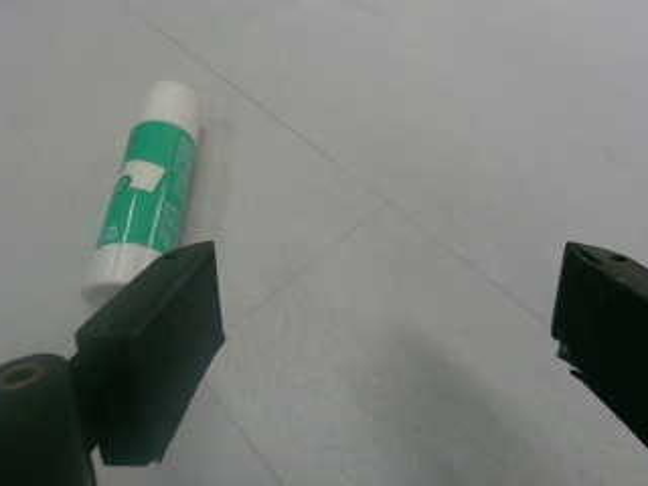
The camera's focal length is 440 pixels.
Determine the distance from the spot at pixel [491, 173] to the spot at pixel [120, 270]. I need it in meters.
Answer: 0.144 m
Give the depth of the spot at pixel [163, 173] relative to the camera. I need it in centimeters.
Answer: 16.1 cm
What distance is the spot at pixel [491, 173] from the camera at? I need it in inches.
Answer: 7.1 in
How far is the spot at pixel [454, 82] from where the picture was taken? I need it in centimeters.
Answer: 21.3 cm
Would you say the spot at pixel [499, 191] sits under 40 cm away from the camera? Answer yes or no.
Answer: Yes
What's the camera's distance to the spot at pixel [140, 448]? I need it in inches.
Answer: 2.7 in
